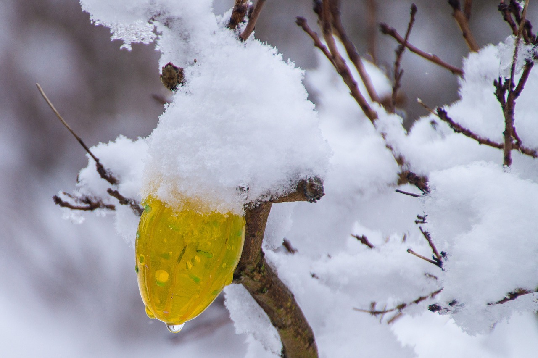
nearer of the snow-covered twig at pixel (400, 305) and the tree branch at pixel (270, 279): tree branch
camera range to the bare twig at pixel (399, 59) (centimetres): 22
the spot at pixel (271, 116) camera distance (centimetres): 13
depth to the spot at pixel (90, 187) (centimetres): 22
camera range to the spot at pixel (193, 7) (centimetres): 14
